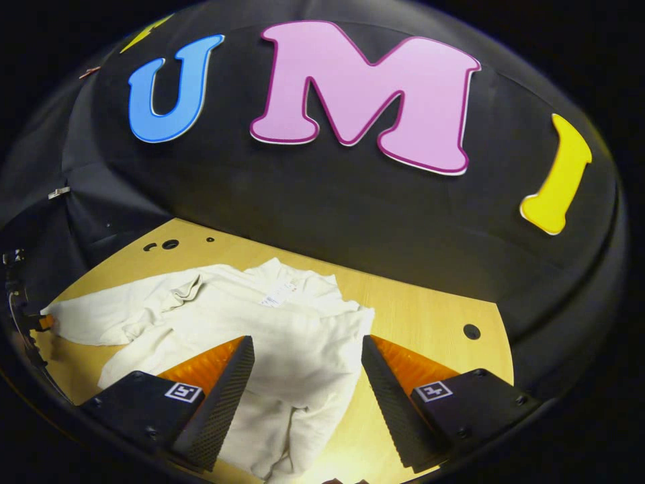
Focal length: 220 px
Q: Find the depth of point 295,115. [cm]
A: It's 29.0 centimeters away.
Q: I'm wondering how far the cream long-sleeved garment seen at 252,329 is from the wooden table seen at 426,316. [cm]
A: That's roughly 37.3 centimeters.
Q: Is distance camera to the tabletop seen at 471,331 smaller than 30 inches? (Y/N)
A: Y
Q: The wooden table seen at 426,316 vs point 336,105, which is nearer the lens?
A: Going with point 336,105.
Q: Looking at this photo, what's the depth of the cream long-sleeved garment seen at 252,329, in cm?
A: I'd estimate 33.4 centimeters.
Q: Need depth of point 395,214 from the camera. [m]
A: I'd say 0.387 meters.
